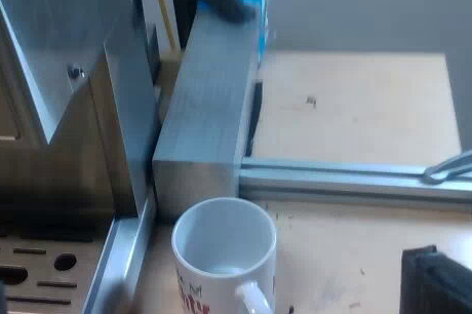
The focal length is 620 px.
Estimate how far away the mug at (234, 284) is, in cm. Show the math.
Physical span ≈ 7.5 cm
Opposite edges: (178, 286), (274, 284)
Span in the image = √((274 − 178)² + (286 − 284)²) = 96 px
Distance = focal length × physical span ÷ span in the image = 620 × 7.5 ÷ 96 = 48.4 cm
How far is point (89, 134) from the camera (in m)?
0.51
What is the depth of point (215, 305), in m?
0.48
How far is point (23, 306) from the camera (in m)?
0.50
